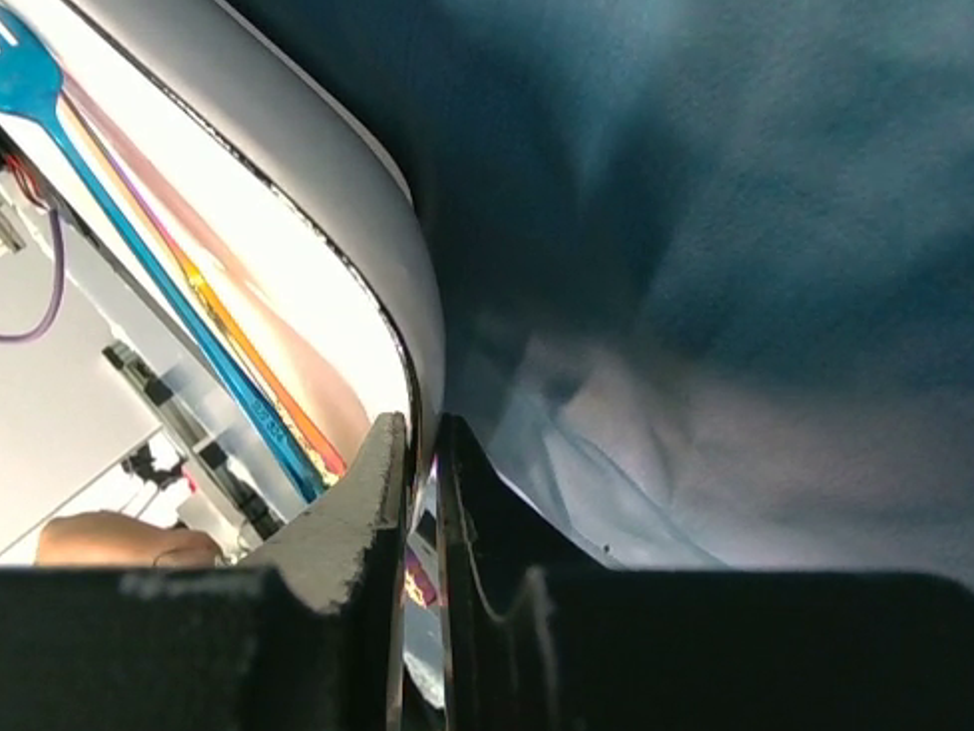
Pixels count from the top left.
end effector tip to the fork at 34,90 distance (cm) ... 15.3
fingertips to the placemat cloth at 741,140 (cm) ... 8.6
